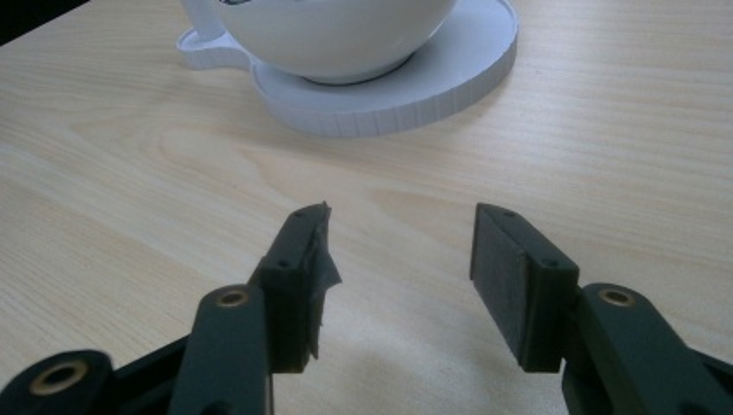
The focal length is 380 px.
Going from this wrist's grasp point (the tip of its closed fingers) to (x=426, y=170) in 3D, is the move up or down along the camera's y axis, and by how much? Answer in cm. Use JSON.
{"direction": "up", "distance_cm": 2.4}

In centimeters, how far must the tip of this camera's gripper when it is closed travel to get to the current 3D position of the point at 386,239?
3.9

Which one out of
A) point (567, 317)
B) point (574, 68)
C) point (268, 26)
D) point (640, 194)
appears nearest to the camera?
point (567, 317)

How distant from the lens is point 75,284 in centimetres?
16.8

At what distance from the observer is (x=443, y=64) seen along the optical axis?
0.197 m

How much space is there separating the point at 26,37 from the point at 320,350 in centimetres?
54.9

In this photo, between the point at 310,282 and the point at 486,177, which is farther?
the point at 486,177

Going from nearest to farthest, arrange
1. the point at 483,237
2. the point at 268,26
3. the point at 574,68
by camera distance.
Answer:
the point at 483,237 → the point at 268,26 → the point at 574,68

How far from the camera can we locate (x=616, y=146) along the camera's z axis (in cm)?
16.0

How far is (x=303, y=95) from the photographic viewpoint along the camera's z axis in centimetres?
20.5

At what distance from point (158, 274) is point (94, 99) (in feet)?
0.692

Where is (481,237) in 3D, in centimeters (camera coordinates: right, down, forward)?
(3.0, 0.8, 9.6)

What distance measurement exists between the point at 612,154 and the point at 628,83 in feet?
0.174

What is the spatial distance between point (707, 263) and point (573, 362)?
0.292 feet

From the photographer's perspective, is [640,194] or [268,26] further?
[268,26]

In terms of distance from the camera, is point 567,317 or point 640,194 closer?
point 567,317

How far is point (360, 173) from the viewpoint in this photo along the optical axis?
179 mm

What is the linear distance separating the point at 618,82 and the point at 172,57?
322 mm

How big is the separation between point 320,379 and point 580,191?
4.74 inches

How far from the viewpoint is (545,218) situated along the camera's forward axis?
144 mm

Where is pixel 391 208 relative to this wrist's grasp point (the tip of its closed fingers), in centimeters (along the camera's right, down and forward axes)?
(0.2, -0.6, 4.9)

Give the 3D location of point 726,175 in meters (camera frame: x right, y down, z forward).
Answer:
(0.136, -0.012, 0.140)

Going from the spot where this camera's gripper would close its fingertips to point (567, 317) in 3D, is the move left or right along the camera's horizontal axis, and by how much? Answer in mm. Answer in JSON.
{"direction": "right", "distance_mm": 29}

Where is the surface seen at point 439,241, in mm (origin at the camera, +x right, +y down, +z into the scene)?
(29, 13, 146)

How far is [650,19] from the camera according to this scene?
0.215 m

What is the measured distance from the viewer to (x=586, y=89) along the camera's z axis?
18.7 centimetres

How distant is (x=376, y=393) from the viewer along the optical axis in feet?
0.376
